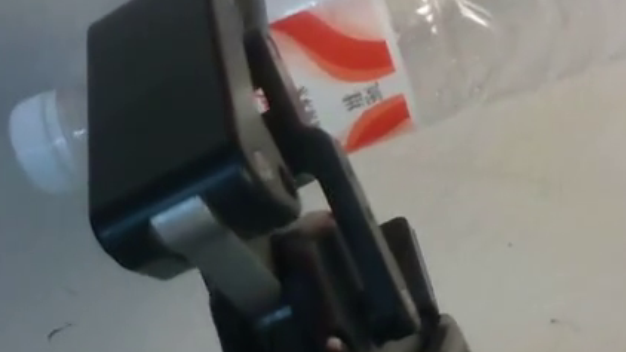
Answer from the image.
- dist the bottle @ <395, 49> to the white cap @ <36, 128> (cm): 11.1
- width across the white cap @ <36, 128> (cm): 1.9
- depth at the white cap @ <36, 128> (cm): 28.1
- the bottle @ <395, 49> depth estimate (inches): 9.6
